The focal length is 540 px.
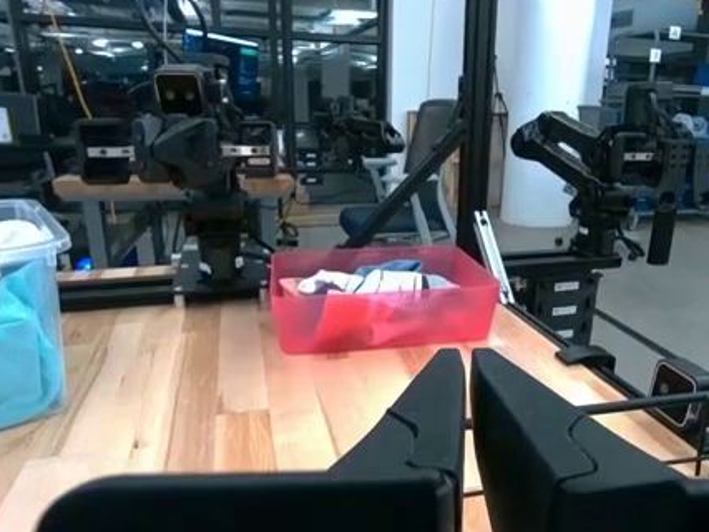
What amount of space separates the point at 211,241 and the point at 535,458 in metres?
0.717

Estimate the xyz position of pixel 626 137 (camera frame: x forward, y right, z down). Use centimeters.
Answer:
(79.6, 42.5, -20.2)

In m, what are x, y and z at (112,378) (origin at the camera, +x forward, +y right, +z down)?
(0.551, -0.233, 0.109)

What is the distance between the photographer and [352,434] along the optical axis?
444 millimetres

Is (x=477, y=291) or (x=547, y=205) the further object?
(x=547, y=205)

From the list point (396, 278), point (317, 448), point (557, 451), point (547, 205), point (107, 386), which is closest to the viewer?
point (557, 451)

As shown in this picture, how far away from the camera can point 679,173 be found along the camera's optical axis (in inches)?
30.16

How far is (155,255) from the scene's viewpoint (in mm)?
2962

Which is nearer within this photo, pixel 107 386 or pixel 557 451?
pixel 557 451

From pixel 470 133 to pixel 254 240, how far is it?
1.133ft

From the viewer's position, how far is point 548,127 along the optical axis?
91.4 cm

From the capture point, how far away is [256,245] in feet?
2.655

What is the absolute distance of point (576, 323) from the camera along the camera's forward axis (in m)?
0.896

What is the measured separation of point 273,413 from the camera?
48.0 cm

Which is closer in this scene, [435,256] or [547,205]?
[435,256]

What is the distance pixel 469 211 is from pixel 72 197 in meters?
1.576

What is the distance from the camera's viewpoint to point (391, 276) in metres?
0.666

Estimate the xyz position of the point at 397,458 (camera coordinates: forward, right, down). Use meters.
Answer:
(0.062, 0.005, 0.022)

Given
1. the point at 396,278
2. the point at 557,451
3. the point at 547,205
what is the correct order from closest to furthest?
1. the point at 557,451
2. the point at 396,278
3. the point at 547,205

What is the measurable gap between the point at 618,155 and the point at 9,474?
83.5 cm

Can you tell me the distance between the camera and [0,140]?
161.08 inches

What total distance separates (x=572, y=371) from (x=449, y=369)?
0.499m

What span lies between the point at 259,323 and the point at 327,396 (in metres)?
0.200
